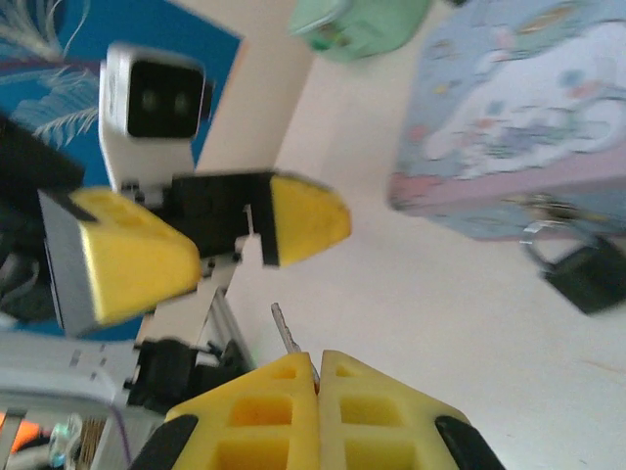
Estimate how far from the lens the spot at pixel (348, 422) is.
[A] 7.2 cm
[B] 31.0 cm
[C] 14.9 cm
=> A
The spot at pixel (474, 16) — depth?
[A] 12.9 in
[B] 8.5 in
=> B
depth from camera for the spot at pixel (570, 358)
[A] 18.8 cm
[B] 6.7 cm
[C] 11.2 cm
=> A
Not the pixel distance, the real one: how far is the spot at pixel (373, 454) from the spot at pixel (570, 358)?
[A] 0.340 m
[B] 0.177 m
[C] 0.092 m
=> B
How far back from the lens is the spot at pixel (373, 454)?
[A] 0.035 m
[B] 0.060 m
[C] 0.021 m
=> B
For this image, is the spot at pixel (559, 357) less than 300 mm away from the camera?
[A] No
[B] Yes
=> B
